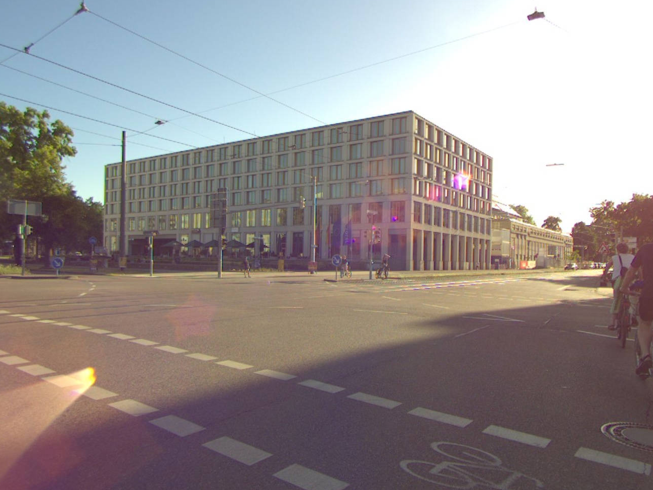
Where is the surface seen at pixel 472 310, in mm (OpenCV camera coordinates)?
(3757, 1628, 12936)

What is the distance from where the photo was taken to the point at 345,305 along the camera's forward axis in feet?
43.0

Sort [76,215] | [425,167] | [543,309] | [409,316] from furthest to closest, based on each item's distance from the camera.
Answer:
[425,167] > [76,215] > [543,309] > [409,316]

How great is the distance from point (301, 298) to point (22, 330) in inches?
326

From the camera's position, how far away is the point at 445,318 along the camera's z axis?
11.1 metres

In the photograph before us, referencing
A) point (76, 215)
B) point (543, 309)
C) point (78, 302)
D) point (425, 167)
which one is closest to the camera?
point (78, 302)

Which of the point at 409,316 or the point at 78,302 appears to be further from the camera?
the point at 78,302

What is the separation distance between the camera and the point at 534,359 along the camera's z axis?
23.5 feet

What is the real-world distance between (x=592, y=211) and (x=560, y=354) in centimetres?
5790

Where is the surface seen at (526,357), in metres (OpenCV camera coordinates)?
(2.89, 1.56, 7.28)

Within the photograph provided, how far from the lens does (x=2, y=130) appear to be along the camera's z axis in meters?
49.5

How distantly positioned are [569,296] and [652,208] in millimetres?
40087

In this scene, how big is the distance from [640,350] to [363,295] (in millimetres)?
11711

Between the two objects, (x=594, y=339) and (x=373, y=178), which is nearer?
(x=594, y=339)

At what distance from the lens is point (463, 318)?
11265 millimetres

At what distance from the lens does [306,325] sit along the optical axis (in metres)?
9.46

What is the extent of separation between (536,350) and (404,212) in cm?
6799

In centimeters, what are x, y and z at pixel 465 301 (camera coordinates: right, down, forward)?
(436, 173, 1579)

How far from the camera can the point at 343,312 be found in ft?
38.6

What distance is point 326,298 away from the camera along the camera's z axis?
1540cm

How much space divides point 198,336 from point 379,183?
7124cm

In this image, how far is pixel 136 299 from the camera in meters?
13.8

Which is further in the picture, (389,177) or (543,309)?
(389,177)
